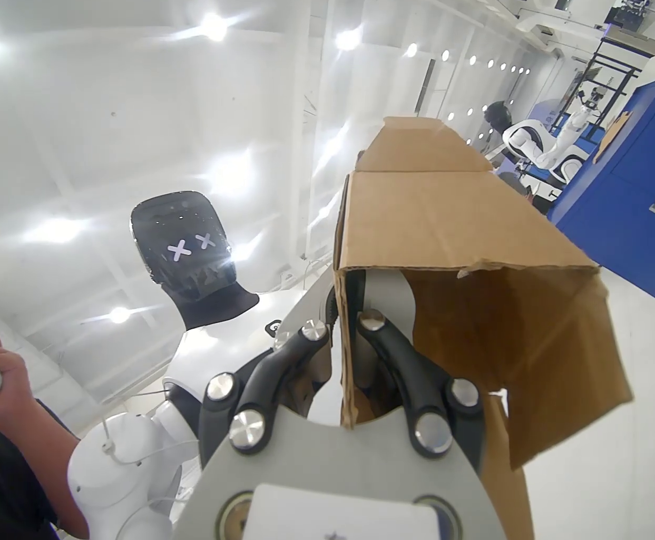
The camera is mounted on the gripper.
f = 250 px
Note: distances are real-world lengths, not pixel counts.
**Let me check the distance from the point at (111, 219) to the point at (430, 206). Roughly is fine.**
I'd say 426cm.

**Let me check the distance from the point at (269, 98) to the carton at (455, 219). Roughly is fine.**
I'd say 422cm.

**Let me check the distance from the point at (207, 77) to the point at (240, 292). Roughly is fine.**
I'd say 369cm.

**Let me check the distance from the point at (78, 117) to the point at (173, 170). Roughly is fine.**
I'd say 109cm.

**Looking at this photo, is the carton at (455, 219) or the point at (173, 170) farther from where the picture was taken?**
That's the point at (173, 170).

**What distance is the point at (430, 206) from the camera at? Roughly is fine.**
11cm, roughly.

